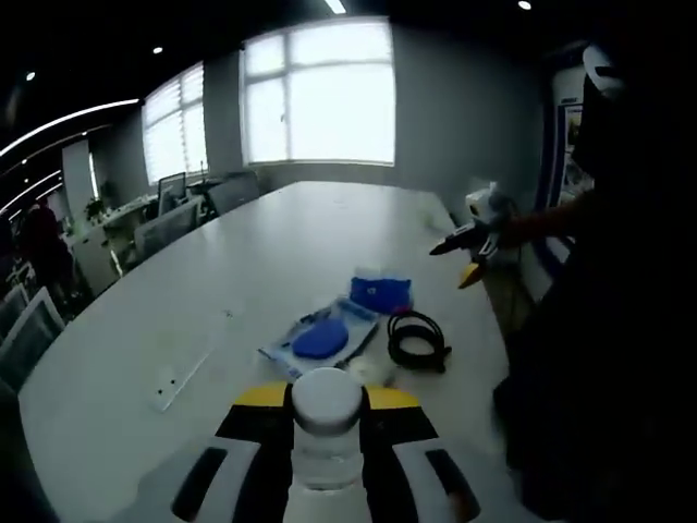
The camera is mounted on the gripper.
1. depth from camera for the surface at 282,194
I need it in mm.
Looks like 1386 millimetres.
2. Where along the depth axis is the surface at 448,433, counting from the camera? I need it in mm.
253 millimetres or so.
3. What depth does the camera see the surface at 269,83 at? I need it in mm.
That's 1962 millimetres.
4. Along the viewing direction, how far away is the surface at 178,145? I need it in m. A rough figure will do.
2.69 metres from the camera.
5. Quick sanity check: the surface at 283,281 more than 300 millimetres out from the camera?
Yep.
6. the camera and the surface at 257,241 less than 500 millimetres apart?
Nope.
